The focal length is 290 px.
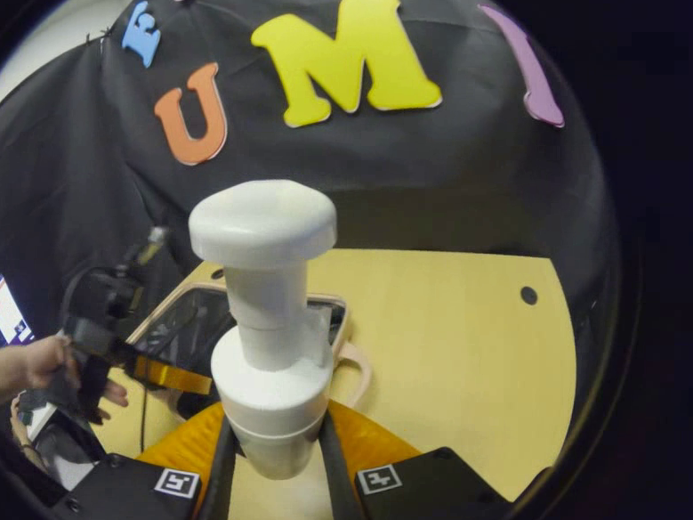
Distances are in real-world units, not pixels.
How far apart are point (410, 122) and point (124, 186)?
84.9cm

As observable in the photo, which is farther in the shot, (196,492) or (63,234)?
(63,234)

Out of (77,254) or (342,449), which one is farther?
(77,254)

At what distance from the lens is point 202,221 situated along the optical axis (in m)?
0.058

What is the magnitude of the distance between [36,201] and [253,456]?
1.237 m

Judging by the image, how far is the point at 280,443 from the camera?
0.297 ft

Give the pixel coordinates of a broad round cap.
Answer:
(263,224)

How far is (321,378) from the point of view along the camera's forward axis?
8.7 centimetres

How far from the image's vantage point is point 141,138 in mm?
643

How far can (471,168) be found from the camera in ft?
1.946

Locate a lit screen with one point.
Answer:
(4, 312)

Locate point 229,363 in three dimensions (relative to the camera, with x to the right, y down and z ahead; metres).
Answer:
(-0.037, 0.038, 0.083)

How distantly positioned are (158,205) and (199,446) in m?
0.913

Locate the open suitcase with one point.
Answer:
(329, 307)

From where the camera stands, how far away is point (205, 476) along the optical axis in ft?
0.194

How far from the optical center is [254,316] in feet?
0.228

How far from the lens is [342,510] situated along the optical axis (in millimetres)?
53

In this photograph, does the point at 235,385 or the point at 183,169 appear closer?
the point at 235,385

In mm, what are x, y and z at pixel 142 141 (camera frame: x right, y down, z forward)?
(-563, -433, 649)

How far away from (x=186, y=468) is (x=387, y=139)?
670mm
